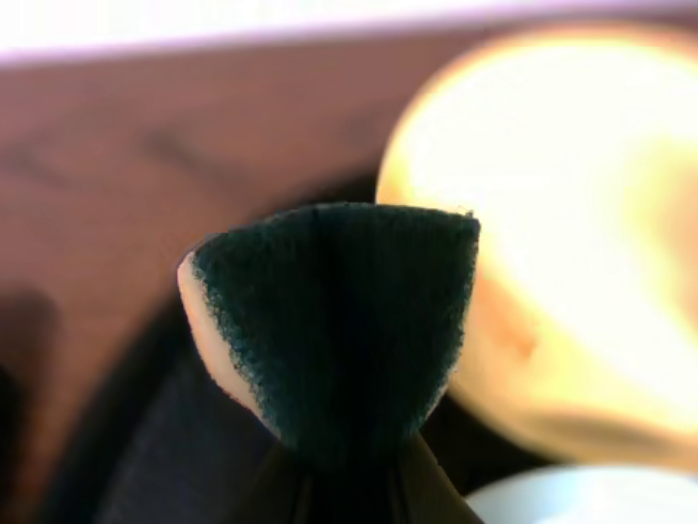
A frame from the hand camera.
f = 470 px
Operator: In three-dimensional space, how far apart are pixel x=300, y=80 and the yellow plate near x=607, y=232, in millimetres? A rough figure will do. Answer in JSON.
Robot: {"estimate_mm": 203}
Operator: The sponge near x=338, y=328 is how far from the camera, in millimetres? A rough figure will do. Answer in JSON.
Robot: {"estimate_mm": 72}
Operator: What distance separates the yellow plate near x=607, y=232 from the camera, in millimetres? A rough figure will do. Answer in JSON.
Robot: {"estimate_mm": 205}
